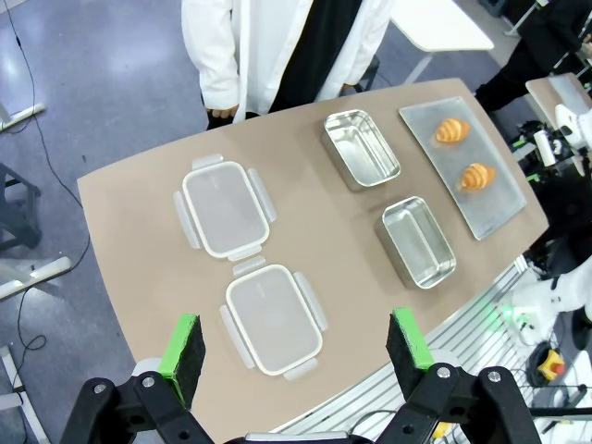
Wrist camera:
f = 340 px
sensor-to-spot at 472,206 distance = 0.811 m
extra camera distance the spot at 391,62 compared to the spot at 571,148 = 1.710 m
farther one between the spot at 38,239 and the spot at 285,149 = The spot at 38,239
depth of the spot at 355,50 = 0.713 m
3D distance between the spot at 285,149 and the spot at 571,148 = 0.667 m
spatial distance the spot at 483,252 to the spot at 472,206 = 0.128 m
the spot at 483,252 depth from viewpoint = 0.773 m
